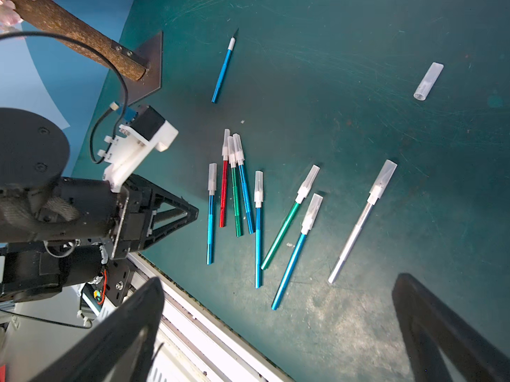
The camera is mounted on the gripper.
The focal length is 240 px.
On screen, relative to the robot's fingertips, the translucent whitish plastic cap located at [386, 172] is higher.
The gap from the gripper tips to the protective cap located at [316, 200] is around 20.5 centimeters.
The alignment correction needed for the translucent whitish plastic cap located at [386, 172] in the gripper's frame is 12.5 centimeters right and 4.3 centimeters down.
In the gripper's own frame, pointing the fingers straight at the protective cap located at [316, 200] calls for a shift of 5.2 centimeters right and 8.5 centimeters down.
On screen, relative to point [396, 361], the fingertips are higher.
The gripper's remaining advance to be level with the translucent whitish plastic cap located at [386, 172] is 16.9 centimeters.
